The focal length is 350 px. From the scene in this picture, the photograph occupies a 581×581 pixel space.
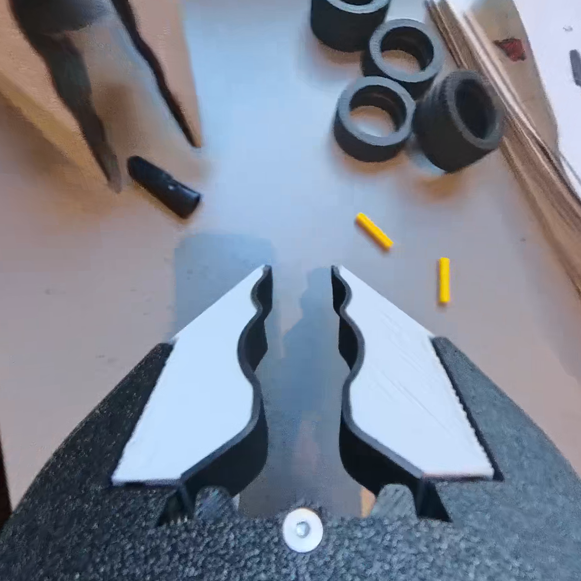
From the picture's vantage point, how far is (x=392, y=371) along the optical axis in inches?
3.29

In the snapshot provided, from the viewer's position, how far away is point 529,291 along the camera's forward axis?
178 mm

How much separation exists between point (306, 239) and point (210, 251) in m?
0.048

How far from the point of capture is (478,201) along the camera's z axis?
0.623ft

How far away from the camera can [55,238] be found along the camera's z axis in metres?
0.174

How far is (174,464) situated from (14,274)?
153 millimetres

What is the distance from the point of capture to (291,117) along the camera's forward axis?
19.7cm

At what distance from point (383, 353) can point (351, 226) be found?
106 mm

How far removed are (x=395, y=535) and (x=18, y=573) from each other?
54 mm

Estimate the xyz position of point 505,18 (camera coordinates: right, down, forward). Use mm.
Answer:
(124, -155, 202)

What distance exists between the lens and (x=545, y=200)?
0.599 feet

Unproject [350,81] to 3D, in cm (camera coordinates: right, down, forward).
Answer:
(3.6, -11.9, 20.4)

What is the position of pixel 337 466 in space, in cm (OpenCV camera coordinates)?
(2.2, 8.0, 15.4)

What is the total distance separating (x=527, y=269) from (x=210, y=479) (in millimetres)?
190

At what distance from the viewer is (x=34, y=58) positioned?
0.433ft

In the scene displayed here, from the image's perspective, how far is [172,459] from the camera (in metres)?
0.065

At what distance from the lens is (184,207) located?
17.5 centimetres
